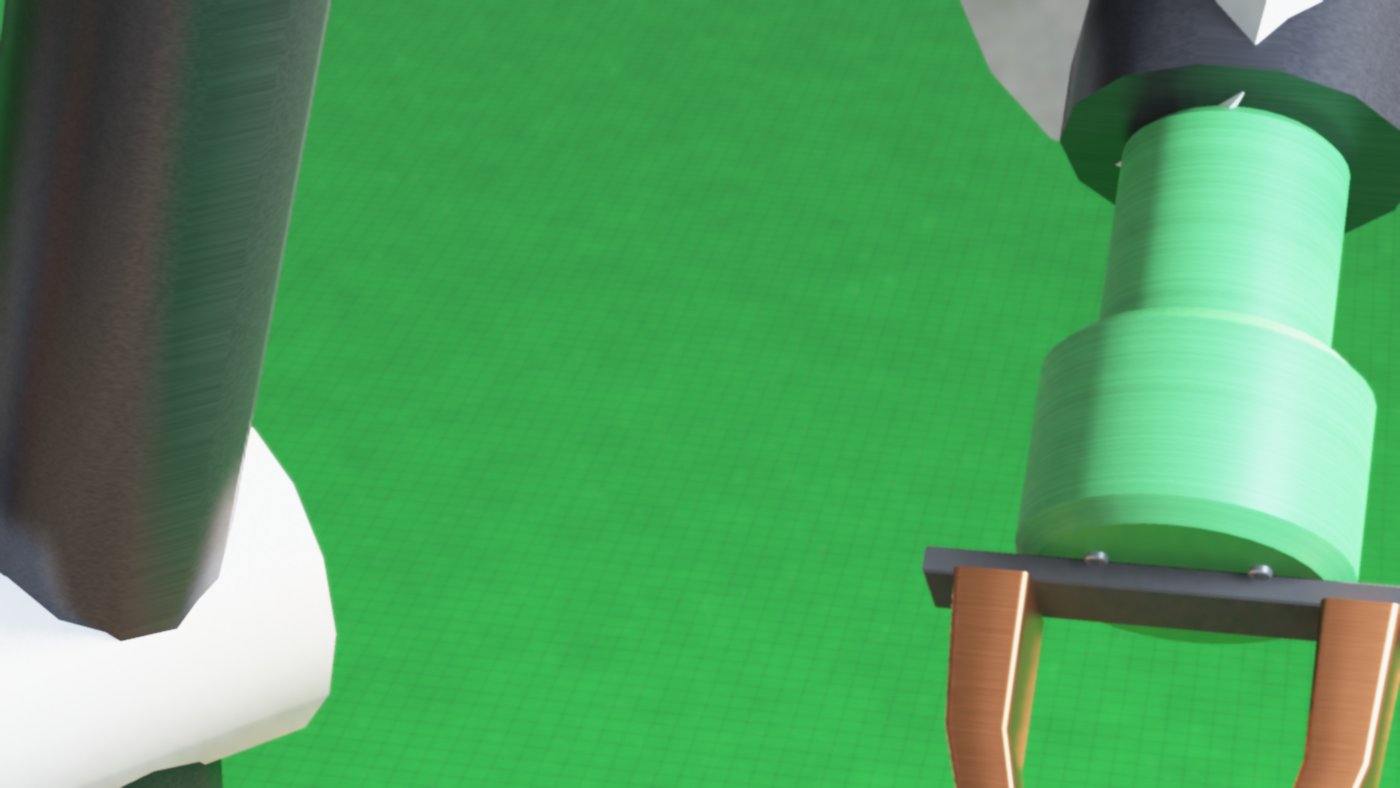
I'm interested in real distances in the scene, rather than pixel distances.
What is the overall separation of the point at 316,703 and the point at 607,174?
2.430 meters

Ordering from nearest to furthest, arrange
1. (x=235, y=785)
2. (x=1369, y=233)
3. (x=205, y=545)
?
(x=205, y=545) < (x=235, y=785) < (x=1369, y=233)

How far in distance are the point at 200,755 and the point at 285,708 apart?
0.028 meters

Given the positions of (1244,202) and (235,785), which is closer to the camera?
(1244,202)

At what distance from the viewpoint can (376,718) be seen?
2512mm

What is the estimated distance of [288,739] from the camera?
2.485m

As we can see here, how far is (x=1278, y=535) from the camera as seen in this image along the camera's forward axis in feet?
2.337

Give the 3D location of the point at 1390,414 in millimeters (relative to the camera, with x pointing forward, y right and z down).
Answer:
(2974, 585, 17)

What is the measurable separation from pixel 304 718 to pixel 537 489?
5.908 ft

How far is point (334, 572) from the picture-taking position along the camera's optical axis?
270.6 centimetres

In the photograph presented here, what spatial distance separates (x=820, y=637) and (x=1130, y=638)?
0.232 meters

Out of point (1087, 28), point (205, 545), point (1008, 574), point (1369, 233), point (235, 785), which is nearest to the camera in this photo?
point (1008, 574)

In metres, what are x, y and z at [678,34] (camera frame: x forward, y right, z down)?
(3.797, -0.023, -0.389)

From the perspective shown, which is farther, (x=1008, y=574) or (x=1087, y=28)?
(x=1087, y=28)

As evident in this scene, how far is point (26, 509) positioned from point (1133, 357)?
1.129 feet

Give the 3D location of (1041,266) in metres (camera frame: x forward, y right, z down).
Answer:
(3.247, 0.316, -0.118)

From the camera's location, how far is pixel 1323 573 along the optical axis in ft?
2.369

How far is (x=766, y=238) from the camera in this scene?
10.823ft

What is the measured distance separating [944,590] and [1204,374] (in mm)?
74

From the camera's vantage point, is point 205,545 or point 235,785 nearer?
point 205,545

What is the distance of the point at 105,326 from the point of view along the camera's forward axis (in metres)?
0.890

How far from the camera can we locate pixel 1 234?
89.2 cm

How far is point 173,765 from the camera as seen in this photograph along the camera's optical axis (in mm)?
1007
